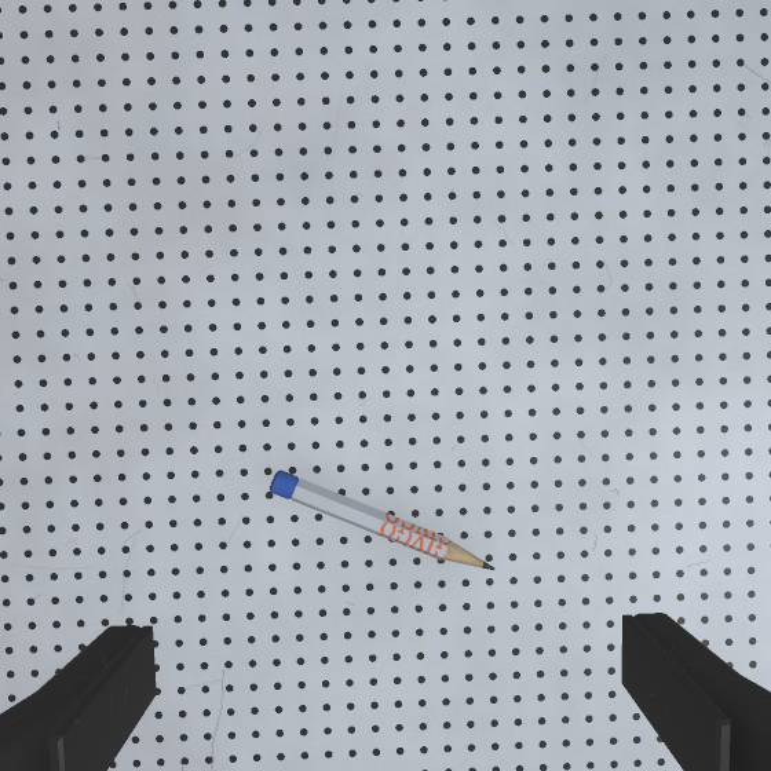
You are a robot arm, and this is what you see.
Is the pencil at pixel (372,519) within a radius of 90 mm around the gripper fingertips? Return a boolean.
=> true
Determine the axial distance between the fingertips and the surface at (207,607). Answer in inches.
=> 3.1 in in the pointing direction.
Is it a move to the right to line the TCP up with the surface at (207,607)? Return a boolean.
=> false
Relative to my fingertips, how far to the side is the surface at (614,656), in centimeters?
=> Should be 8.5 cm right.
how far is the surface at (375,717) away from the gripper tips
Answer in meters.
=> Approximately 0.106 m.
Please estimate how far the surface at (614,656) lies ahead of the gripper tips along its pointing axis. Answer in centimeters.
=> 8.0 cm ahead.
